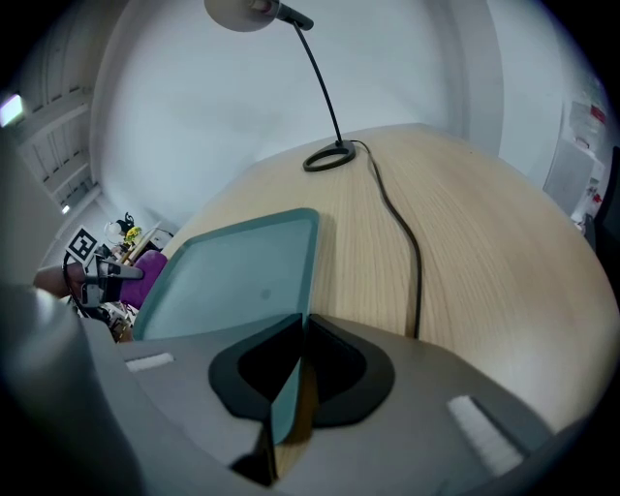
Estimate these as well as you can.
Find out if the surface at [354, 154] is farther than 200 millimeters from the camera Yes
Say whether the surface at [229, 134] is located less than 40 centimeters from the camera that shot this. No
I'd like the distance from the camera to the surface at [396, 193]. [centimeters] Around 17.4 centimeters
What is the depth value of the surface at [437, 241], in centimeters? Around 10.9 centimeters
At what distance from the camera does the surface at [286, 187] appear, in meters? Around 0.307 meters
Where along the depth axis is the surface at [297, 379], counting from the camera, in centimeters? Around 8.7 centimeters
